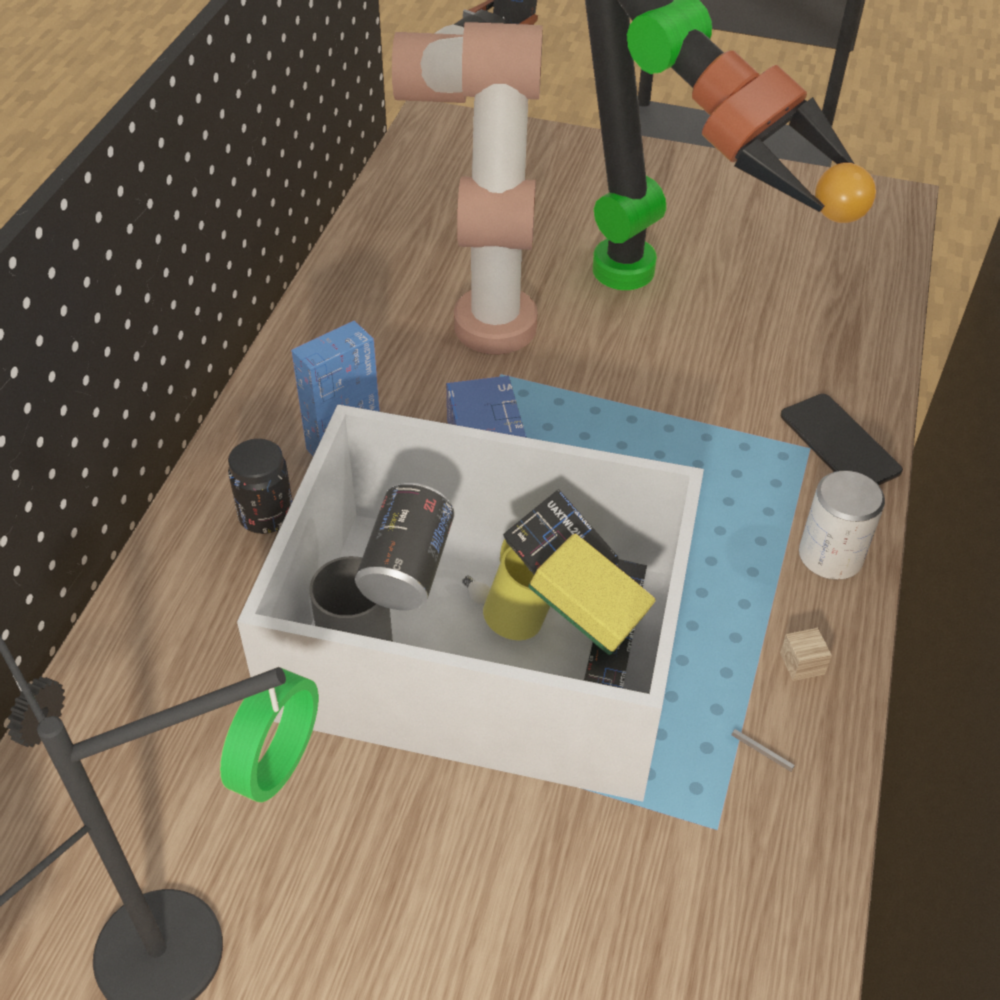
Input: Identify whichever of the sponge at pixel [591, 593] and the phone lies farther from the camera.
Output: The phone
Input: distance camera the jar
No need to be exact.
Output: 5 feet
